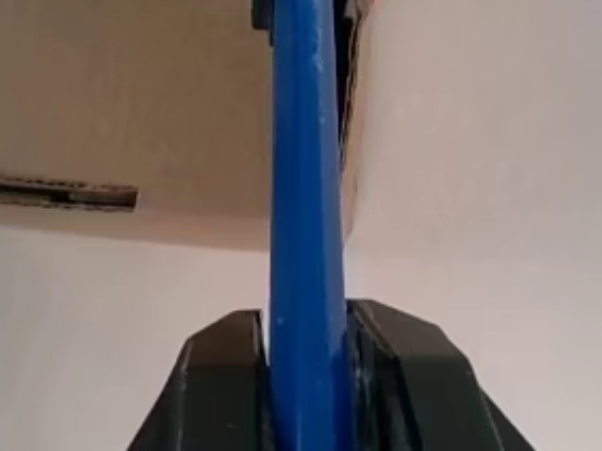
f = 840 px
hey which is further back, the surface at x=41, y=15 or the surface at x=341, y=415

The surface at x=41, y=15

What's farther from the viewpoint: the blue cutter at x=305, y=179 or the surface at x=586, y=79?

The surface at x=586, y=79

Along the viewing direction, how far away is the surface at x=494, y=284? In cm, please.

Roughly 19.8 cm

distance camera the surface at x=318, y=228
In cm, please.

Roughly 7.9 cm

